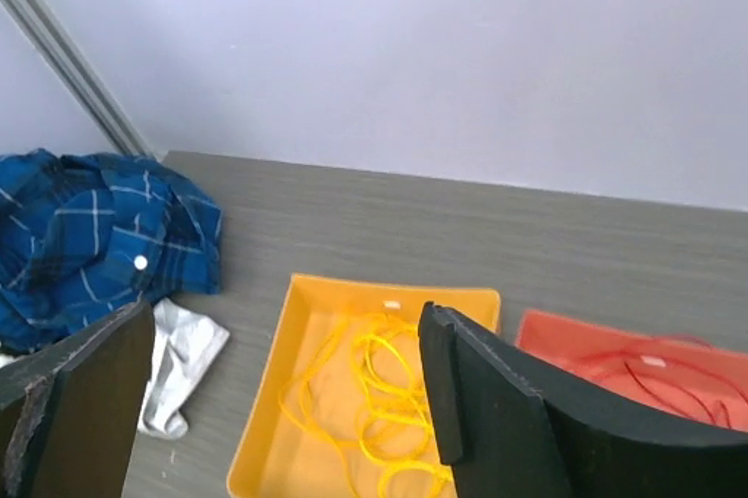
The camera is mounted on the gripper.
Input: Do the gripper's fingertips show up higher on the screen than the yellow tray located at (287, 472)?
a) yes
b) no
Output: a) yes
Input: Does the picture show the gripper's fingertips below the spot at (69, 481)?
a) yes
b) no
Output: b) no
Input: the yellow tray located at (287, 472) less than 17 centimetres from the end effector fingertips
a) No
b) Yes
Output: a) No
